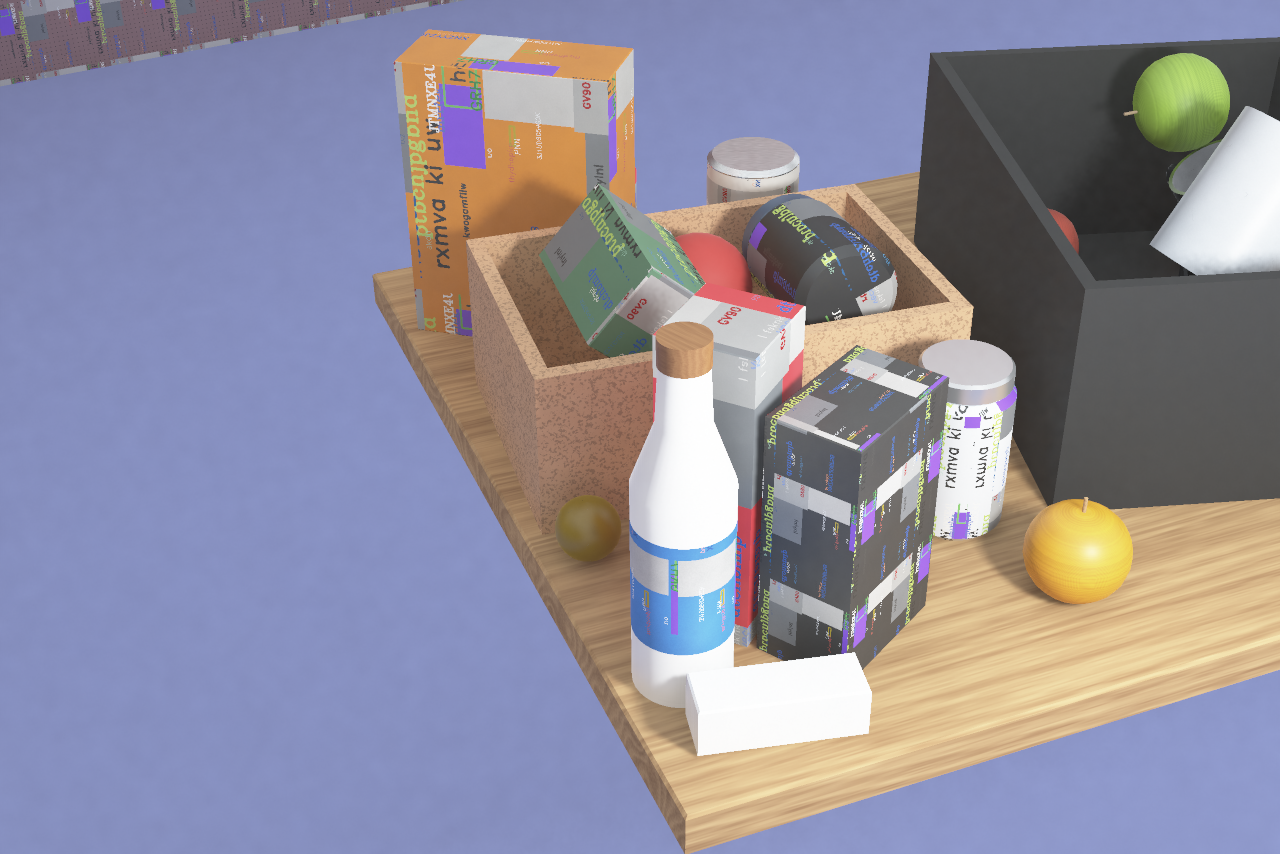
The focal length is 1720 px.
From the viewpoint of this photo, the block @ (777, 703) is 95 cm away.
As far as I can tell, the box @ (503, 148) is 125 cm from the camera.
From the viewpoint of this photo, the jar @ (973, 435) is 107 cm away.
Point (843, 302) lies at roughly 115 cm from the camera.
